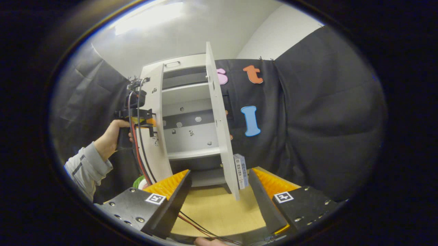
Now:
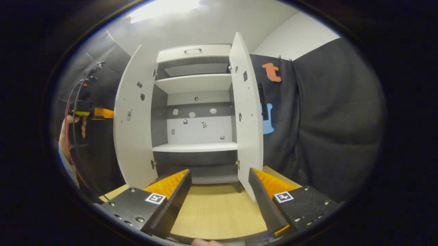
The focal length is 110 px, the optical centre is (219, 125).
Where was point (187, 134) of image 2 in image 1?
[177, 143]
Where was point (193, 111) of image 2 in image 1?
[179, 121]
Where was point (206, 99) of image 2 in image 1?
[191, 108]
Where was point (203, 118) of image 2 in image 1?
[189, 127]
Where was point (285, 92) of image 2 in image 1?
[269, 92]
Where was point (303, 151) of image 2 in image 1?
[294, 148]
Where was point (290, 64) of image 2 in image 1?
[271, 63]
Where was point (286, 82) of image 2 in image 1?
[269, 83]
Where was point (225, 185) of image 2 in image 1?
[217, 187]
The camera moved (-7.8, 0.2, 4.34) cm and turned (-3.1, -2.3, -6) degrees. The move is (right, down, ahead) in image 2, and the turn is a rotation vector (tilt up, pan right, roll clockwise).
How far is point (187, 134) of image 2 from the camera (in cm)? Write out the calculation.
Match in image 1: (177, 143)
Lens distortion: small
Corrected for the turn = (177, 143) rotated by (3.1, 2.3, 6) degrees = (181, 133)
Parallax in x = 181 − 187 = -6 px, too small to triangulate
Depth by eye ≈ 81.7 cm
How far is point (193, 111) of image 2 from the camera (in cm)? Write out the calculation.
Match in image 1: (179, 121)
Lens distortion: small
Corrected for the turn = (179, 121) rotated by (3.1, 2.3, 6) degrees = (185, 111)
Parallax in x = 185 − 193 = -8 px, too small to triangulate
Depth by eye ≈ 81.9 cm
